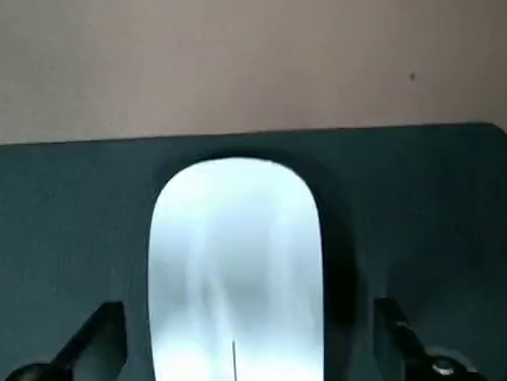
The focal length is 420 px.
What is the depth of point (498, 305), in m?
0.15
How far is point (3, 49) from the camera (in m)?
0.16
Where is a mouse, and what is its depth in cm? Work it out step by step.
Pixel: (234, 263)
Opposite edges: (148, 286), (323, 286)
Size in the image = 323 - 148 = 175 px
Physical size ~ 5.9 cm
Distance from the camera = focal length * physical size / size in the image = 420 * 5.9 / 175 = 14.2 cm
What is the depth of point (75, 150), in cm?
15.8
